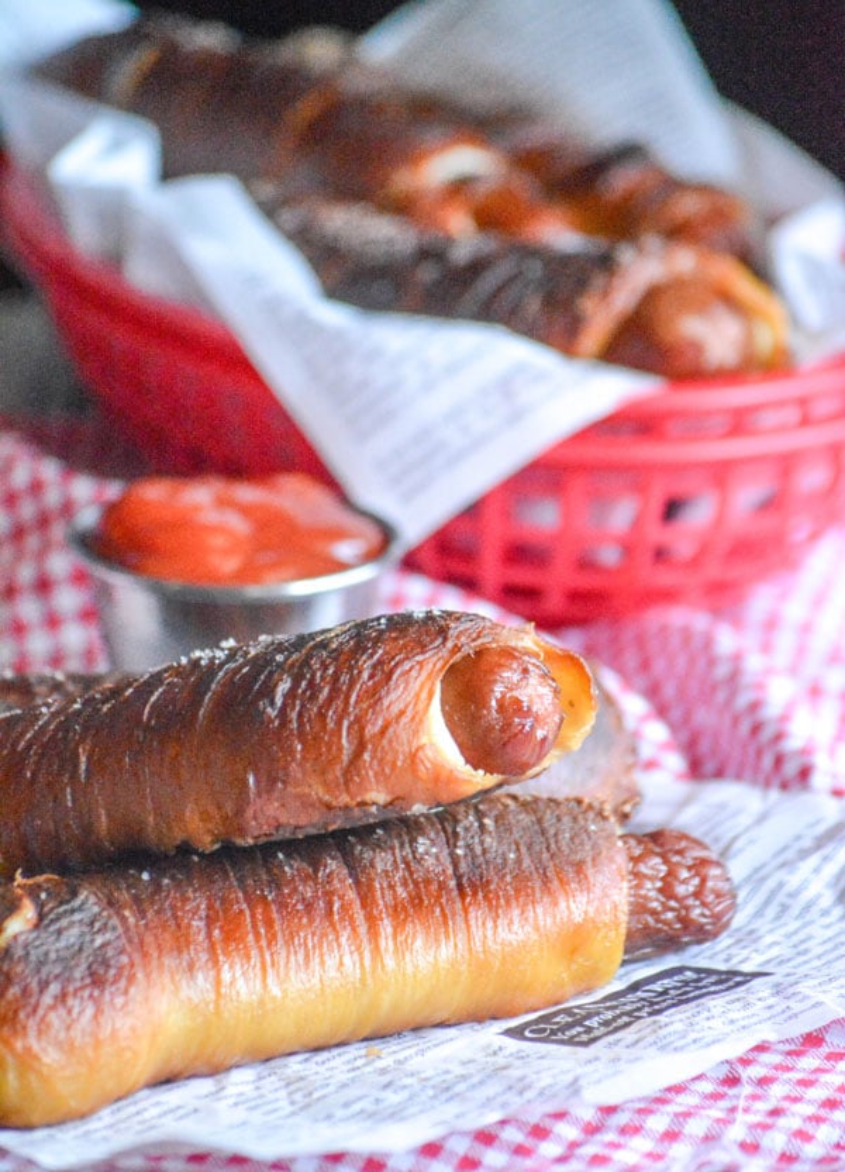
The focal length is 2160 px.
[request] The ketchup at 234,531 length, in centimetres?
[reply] 5.7
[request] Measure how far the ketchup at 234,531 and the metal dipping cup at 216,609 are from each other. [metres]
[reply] 0.019
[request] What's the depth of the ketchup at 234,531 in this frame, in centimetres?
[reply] 42.9
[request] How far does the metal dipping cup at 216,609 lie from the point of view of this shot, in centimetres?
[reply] 41.9
